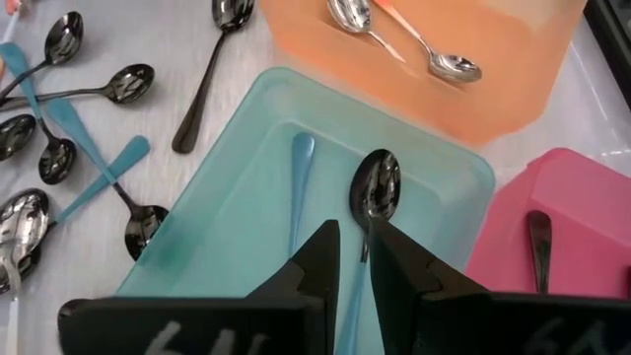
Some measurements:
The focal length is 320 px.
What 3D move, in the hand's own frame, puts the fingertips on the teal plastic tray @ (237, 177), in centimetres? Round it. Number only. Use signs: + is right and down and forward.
[-8, +4, +17]
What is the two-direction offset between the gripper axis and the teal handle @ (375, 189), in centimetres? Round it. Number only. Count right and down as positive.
[+3, +4]
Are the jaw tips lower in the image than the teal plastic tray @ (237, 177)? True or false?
true
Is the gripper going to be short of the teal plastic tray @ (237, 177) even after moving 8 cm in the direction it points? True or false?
true
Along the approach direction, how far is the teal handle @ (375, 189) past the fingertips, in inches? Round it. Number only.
6
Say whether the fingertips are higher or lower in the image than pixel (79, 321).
higher
